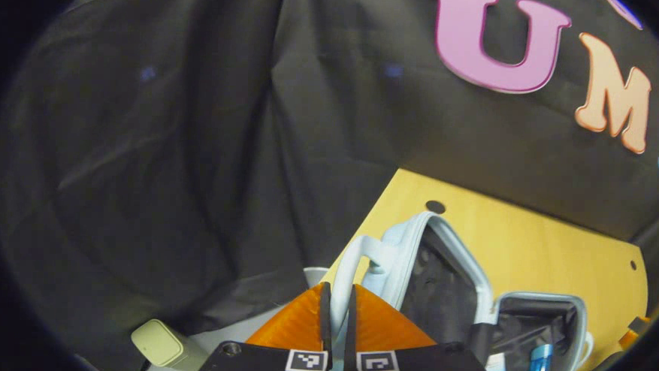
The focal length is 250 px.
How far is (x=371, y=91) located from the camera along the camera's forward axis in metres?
0.505

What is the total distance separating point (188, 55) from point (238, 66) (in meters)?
0.131

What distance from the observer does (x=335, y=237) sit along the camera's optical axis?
2.937ft

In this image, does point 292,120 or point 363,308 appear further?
point 292,120

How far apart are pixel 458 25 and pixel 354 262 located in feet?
1.671

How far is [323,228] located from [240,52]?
0.711m

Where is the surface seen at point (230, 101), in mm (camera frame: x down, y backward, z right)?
(-226, -504, -237)

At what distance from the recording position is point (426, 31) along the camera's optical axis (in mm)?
363

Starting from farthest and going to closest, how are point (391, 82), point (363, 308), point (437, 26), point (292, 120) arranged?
point (292, 120), point (391, 82), point (437, 26), point (363, 308)

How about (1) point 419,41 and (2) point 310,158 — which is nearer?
(1) point 419,41

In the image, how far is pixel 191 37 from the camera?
35.2cm

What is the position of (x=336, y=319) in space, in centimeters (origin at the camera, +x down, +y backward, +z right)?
(7.8, -10.5, 0.2)

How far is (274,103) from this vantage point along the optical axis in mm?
629

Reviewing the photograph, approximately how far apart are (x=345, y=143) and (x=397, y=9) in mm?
406

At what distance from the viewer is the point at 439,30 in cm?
34.9

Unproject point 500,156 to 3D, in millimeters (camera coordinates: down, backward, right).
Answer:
(-81, -476, 417)

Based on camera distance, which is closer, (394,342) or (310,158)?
(394,342)

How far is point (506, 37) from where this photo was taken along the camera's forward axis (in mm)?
287

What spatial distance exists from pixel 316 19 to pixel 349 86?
0.685 ft

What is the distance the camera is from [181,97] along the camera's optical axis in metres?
0.412

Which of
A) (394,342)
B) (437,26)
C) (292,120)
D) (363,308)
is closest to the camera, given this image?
(394,342)

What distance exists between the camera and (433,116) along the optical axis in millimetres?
489

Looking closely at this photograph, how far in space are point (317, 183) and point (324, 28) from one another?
513 mm
